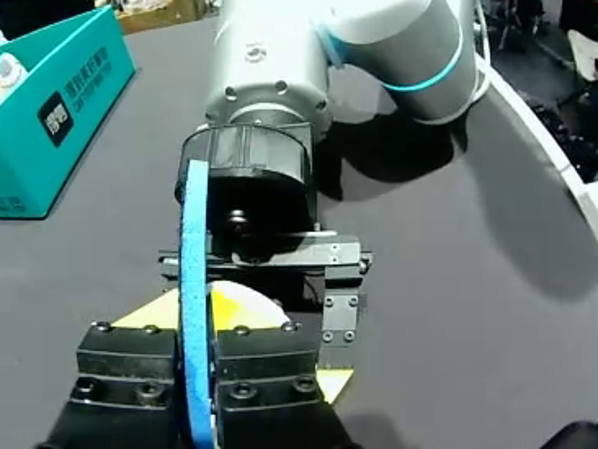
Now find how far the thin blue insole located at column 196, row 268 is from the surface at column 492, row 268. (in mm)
~265 mm

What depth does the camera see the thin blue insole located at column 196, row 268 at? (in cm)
I'd estimate 10.4 cm.

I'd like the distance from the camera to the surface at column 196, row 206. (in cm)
11.1 cm, roughly.

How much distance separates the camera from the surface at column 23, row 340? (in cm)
22.7 cm, roughly.

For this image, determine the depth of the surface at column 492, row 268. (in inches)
Maybe 10.6 in.

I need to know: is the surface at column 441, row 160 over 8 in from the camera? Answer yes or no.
Yes

